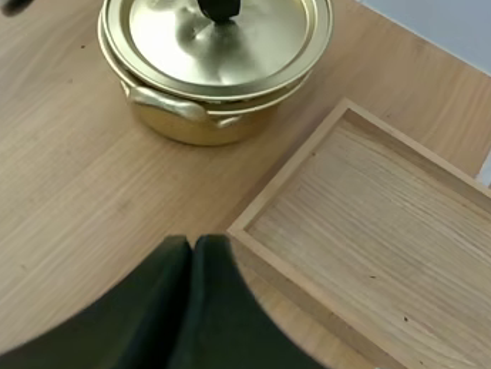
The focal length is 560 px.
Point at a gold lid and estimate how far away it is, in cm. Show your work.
Location: (189, 56)
Endpoints: (105, 36), (330, 8)
Size in pixels = sqrt((330 - 105)^2 + (36 - 8)^2) = 227 px
Actual size: about 16.9 cm
Distance = focal length * actual size / size in pixels = 560 * 16.9 / 227 = 41.7 cm
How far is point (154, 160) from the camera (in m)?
0.422
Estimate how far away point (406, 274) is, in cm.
38.6
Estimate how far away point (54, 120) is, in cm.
43.1
